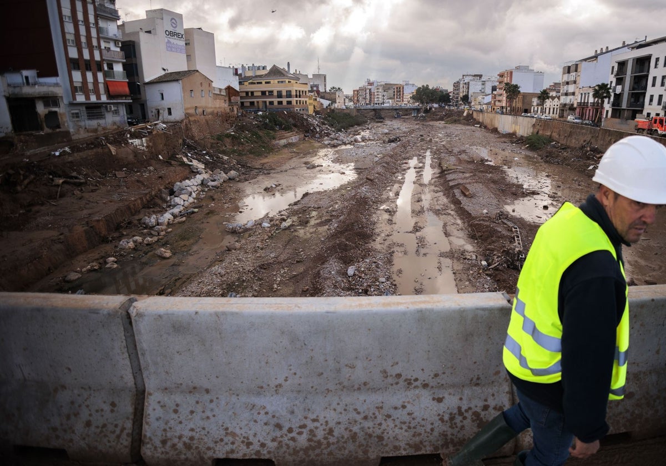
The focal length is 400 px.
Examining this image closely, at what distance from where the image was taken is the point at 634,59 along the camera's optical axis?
4322 cm

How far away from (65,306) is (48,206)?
15804mm

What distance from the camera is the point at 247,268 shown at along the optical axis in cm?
1166

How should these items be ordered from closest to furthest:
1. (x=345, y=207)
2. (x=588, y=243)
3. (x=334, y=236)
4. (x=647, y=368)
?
(x=588, y=243), (x=647, y=368), (x=334, y=236), (x=345, y=207)

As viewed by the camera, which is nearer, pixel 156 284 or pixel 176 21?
pixel 156 284

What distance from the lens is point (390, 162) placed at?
3056 cm

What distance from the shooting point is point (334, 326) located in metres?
2.50

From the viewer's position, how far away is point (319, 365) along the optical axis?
2.55m

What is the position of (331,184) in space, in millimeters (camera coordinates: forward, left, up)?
(24062, 117, 2916)

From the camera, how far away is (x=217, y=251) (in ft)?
45.0

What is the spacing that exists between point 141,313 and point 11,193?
54.4 ft

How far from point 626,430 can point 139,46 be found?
42843 mm

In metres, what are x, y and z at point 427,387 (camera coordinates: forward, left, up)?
(2.64, -0.62, -1.02)

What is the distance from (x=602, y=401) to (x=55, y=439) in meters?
3.21

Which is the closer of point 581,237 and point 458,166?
point 581,237

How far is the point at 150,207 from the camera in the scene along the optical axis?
1797 cm

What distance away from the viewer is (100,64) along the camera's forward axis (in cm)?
2769

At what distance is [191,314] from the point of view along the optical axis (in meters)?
2.50

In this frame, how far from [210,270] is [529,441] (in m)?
10.4

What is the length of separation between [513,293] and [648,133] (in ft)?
78.7

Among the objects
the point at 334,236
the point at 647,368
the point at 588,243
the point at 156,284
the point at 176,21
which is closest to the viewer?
the point at 588,243

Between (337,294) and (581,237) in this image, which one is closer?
(581,237)

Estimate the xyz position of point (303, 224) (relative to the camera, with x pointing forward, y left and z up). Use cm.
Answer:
(1564, 116, 31)
